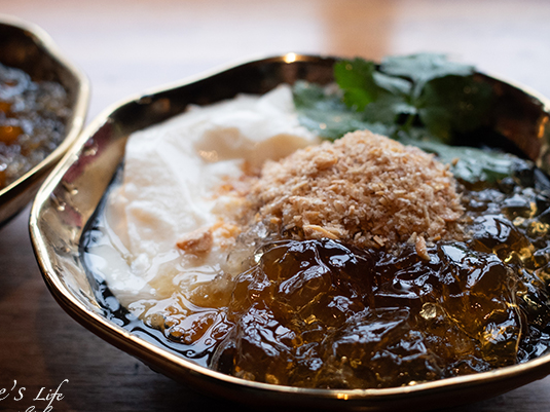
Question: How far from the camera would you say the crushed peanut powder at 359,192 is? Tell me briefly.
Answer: Estimated at 19.4 cm.

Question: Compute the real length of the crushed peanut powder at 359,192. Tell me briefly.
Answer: Roughly 5.6 cm.

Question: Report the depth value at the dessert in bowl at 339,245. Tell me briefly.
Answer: Roughly 18.5 cm.

